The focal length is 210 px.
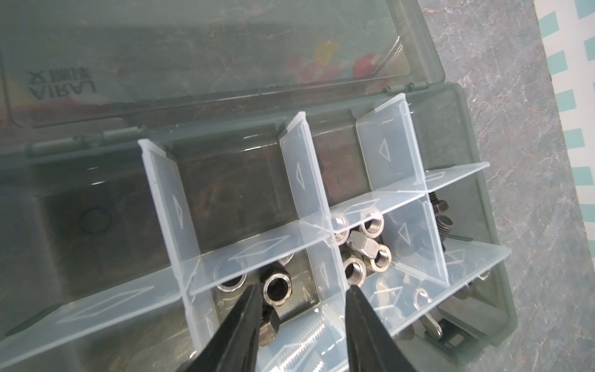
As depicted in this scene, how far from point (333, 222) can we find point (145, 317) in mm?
128

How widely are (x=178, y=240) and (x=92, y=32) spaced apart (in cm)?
13.7

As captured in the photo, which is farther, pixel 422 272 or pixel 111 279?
pixel 422 272

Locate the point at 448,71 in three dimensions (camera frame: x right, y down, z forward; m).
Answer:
(0.170, -0.117, 0.239)

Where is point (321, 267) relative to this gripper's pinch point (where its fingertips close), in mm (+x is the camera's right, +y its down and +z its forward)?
(14, 4, 44)

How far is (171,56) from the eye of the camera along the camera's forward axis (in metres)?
0.142

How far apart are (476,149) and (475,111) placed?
4.66 inches

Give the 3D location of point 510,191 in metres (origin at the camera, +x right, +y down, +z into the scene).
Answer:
(0.267, 0.014, 0.264)

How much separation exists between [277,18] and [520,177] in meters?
0.347

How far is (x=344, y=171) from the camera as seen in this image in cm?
18.0

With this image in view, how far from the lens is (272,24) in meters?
0.169

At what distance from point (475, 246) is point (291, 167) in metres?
0.171

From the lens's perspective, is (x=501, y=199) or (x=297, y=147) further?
(x=501, y=199)

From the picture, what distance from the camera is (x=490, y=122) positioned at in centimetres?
25.9

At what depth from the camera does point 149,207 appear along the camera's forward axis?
0.430ft

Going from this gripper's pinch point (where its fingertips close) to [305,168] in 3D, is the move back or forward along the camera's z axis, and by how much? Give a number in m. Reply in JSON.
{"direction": "forward", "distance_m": 0.028}

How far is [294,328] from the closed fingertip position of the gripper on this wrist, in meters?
0.068

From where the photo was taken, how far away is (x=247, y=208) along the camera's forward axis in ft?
0.495

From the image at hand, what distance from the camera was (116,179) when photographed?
0.413 feet

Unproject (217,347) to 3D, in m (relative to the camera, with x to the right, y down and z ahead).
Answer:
(-0.026, 0.048, 0.063)

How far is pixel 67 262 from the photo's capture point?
11.6cm

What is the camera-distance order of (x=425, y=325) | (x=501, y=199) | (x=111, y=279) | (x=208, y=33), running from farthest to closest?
(x=501, y=199)
(x=425, y=325)
(x=208, y=33)
(x=111, y=279)

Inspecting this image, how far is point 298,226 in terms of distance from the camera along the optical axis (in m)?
0.141

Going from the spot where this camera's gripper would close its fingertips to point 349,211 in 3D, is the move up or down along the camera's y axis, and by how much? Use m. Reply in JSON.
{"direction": "up", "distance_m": 0.030}

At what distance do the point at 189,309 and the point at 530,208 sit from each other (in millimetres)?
400

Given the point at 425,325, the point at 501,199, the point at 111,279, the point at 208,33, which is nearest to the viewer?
the point at 111,279
